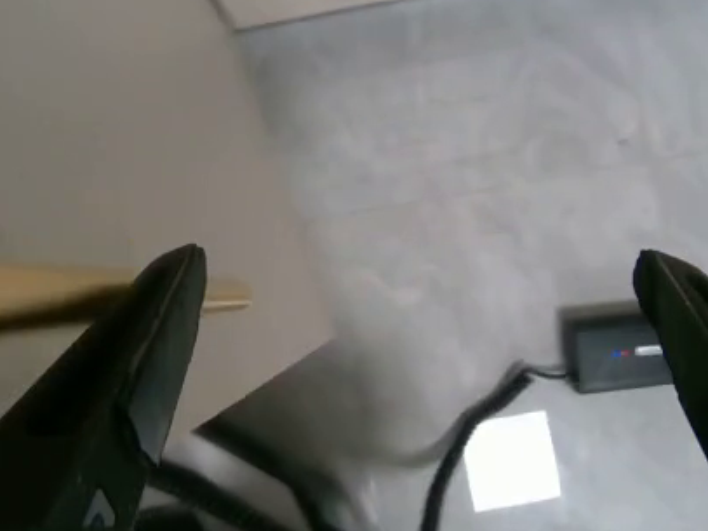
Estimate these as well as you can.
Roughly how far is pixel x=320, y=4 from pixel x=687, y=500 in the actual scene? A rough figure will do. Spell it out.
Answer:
Seventy-eight centimetres
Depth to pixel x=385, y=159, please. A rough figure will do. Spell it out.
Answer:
Seventy-five centimetres
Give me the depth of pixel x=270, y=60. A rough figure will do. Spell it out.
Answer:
Seventy-seven centimetres
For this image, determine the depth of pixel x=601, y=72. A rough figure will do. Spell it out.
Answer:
Seventy-three centimetres
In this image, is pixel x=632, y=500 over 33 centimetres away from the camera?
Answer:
Yes
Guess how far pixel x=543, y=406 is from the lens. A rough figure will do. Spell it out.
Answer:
Seventy-three centimetres
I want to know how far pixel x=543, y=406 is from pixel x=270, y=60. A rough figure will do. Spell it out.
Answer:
Fifty-eight centimetres
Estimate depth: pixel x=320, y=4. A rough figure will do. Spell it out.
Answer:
Sixty-six centimetres
